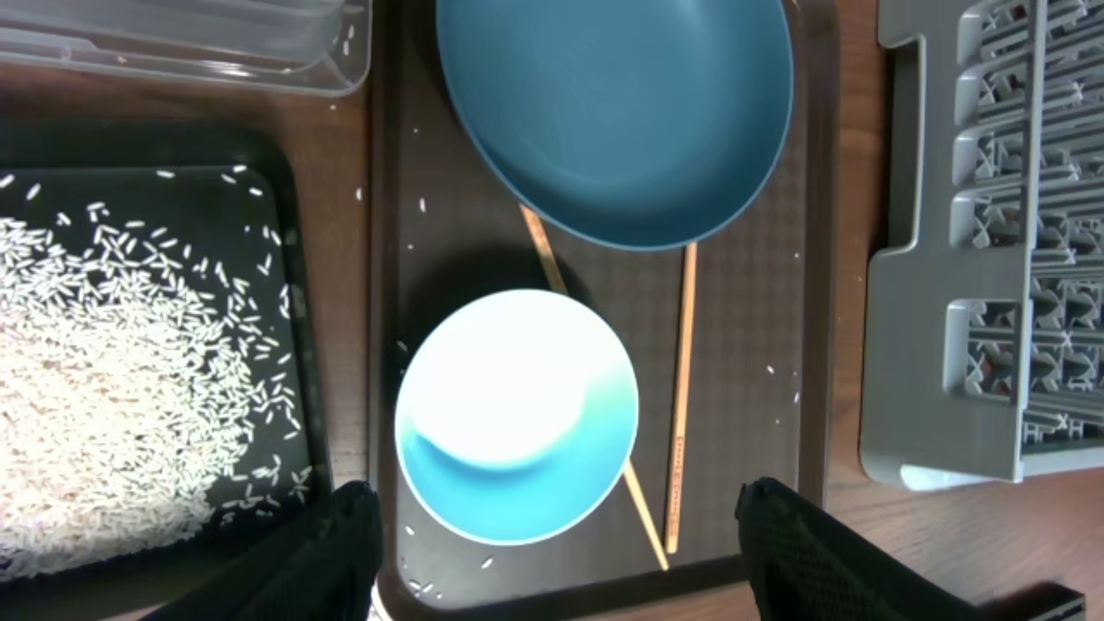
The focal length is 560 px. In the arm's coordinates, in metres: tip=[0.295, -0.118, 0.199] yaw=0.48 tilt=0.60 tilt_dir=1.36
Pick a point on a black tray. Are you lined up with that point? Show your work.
Black tray: pixel (94, 161)
Going straight down, the gripper lands at: (403, 386)
Error right in the picture ~ -0.122 m
Error up in the picture ~ 0.095 m
Picture right, in the arm's axes = (cos(yaw), sin(yaw)) = (cos(0.48), sin(0.48)) = (0.887, 0.462)
Picture up, in the arm's axes = (-sin(yaw), cos(yaw)) = (-0.462, 0.887)
Move = error right * picture right + error up * picture up = -0.122 * (0.887, 0.462) + 0.095 * (-0.462, 0.887) = (-0.152, 0.028) m
New position = tip + move = (0.295, -0.118) + (-0.152, 0.028) = (0.143, -0.090) m
Distance to move = sqrt((-0.152)**2 + 0.028**2) = 0.155 m
Lined up (within 0.02 m)? 0.155 >= 0.02, so no
